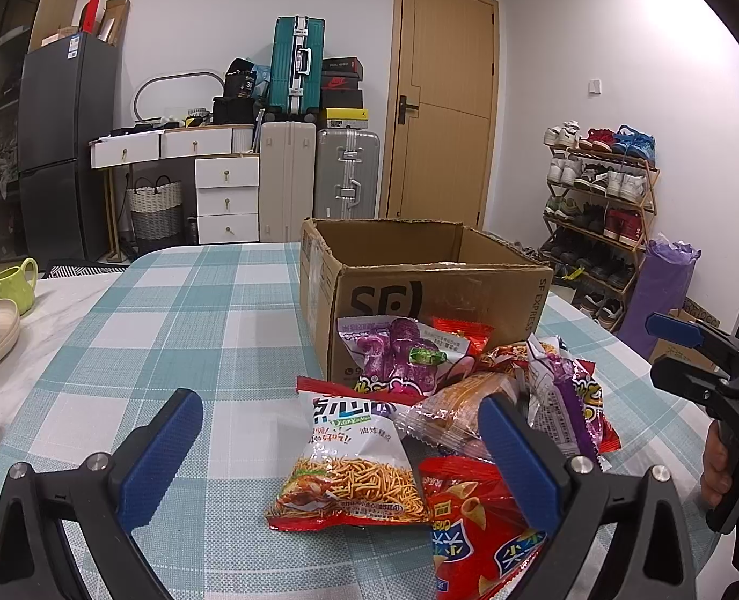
Range to the point at 269,247, in cm? No need to be exact. Reply in plain English.
57 cm or so.
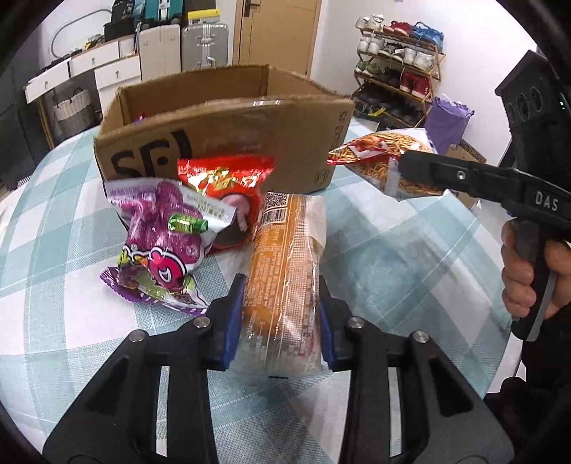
Range to the point at 217,287, in cm? No need to be exact. Reply in plain English.
15 cm or so.
